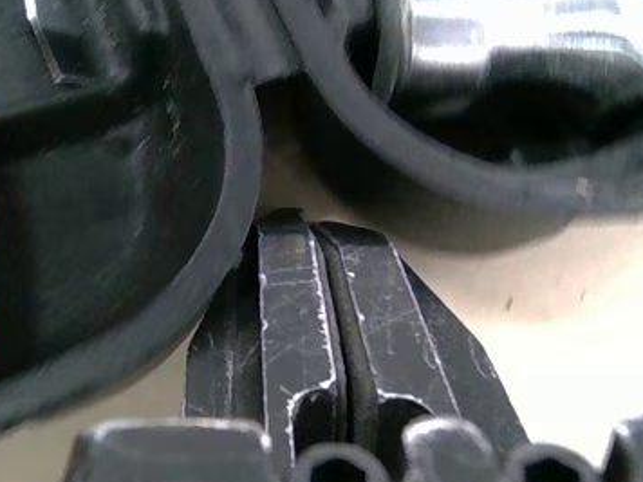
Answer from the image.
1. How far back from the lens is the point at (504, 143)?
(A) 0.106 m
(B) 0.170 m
(A)
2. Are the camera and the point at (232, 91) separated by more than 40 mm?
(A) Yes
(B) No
(A)
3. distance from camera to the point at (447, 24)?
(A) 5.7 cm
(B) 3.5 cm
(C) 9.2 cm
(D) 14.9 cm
(C)
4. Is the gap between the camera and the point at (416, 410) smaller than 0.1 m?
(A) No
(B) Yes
(B)
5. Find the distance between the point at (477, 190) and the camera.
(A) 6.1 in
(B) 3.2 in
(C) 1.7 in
(B)
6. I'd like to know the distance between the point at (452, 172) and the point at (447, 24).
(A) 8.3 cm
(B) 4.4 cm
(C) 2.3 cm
(C)
